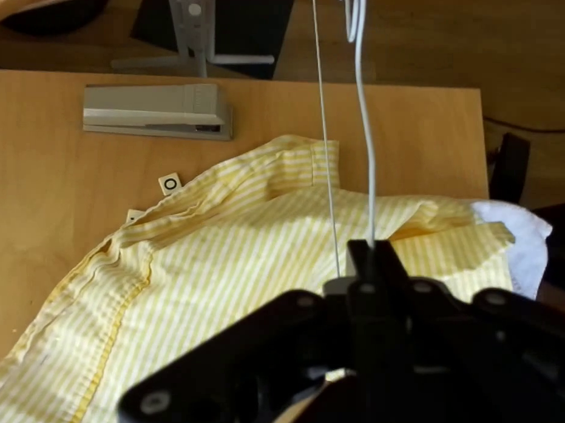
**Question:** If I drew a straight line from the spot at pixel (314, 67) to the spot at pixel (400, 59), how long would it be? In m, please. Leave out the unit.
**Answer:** 0.29

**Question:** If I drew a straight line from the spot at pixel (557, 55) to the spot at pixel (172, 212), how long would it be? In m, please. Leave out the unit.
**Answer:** 1.53

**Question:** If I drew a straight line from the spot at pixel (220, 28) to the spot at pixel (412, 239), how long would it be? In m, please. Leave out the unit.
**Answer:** 1.05

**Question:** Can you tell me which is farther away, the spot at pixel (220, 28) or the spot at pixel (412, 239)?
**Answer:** spot at pixel (220, 28)

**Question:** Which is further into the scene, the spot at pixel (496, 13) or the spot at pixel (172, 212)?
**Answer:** spot at pixel (496, 13)

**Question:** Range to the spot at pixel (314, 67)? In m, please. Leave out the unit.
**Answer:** 1.27

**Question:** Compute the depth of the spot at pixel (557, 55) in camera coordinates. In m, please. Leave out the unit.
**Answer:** 1.45

